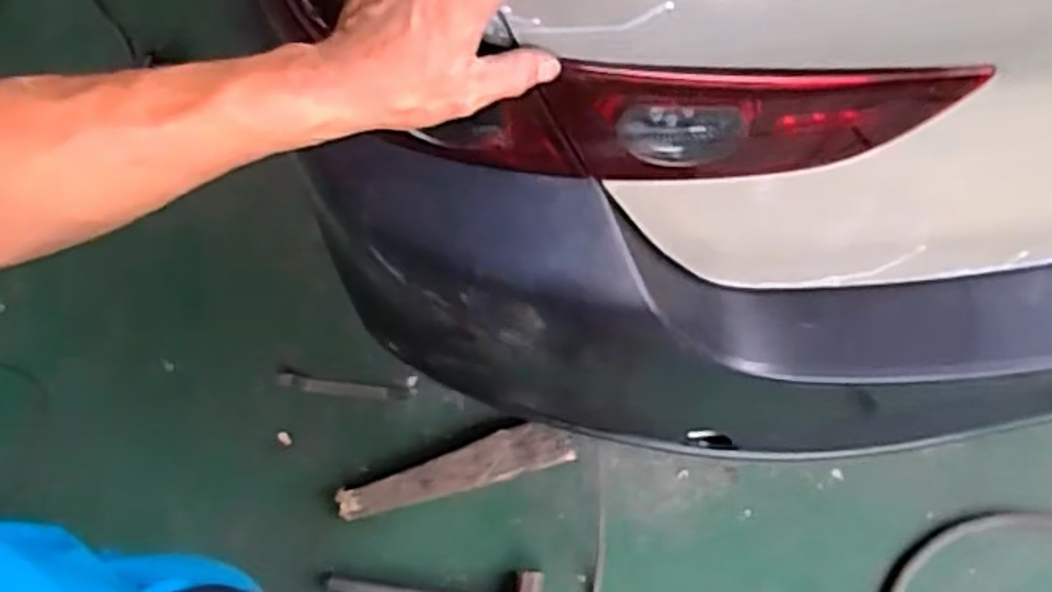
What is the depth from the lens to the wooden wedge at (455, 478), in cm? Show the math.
Edges: (336, 504), (571, 435)
True size across the line of sight: about 38.4 cm
Apparent size = sqrt((571 - 336)^2 + (504 - 435)^2) = 245 px
Focal length: about 880 px
Distance from the camera = focal length * true size / apparent size = 880 * 38.4 / 245 = 137.9 cm
